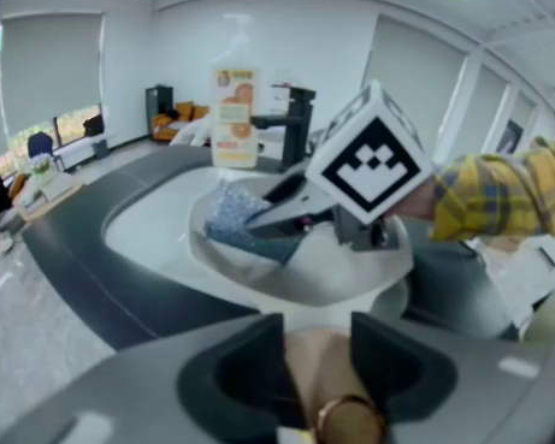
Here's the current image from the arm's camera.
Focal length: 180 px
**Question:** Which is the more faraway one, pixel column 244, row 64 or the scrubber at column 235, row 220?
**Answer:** Pixel column 244, row 64

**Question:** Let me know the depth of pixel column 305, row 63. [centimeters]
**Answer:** 213.1 cm

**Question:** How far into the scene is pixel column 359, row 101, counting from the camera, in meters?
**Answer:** 0.104 m

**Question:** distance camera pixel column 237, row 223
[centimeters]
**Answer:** 22.0 cm

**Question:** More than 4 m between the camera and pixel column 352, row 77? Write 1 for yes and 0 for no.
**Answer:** 0

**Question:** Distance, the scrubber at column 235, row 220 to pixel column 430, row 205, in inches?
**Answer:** 8.9 in

